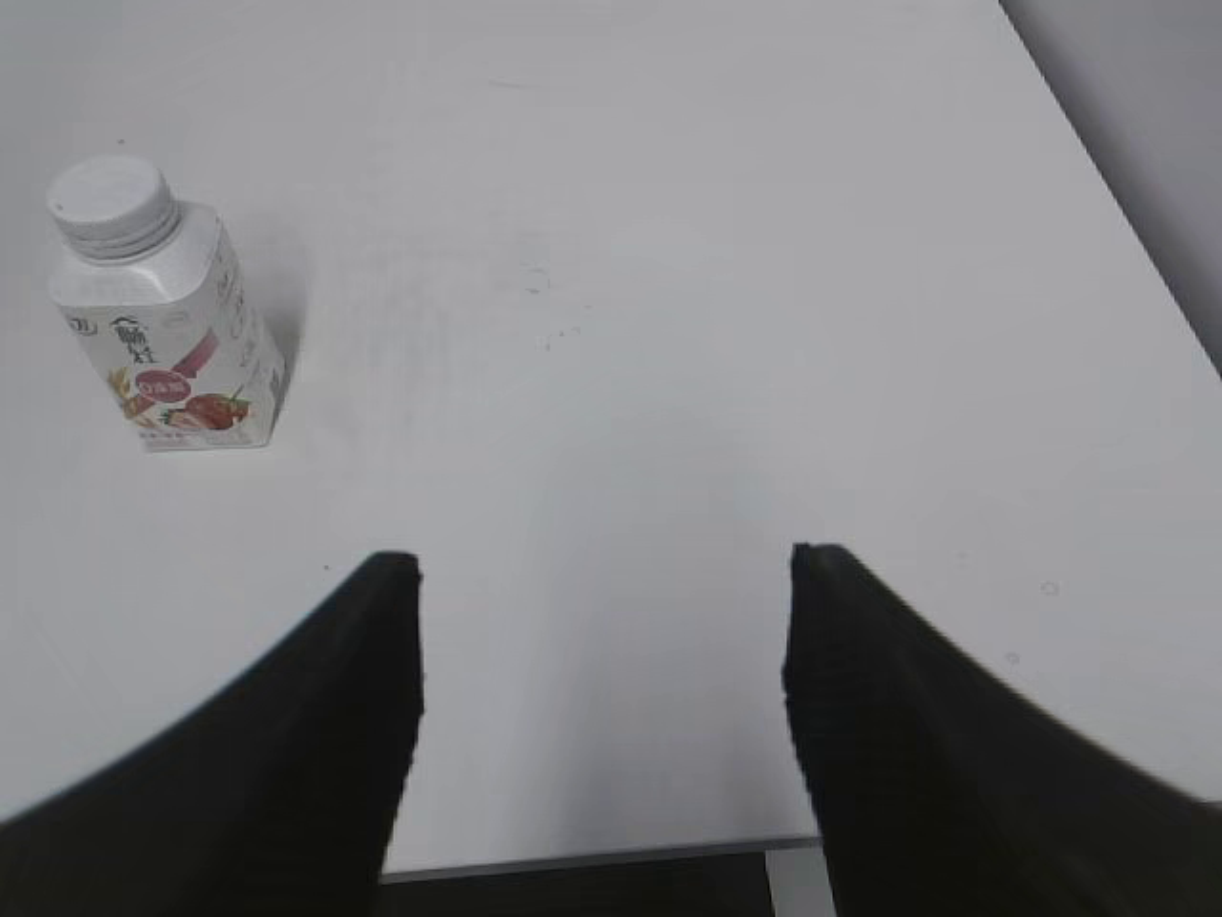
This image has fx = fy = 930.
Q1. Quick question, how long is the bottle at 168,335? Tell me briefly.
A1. The estimated length of the bottle at 168,335 is 13.5 cm.

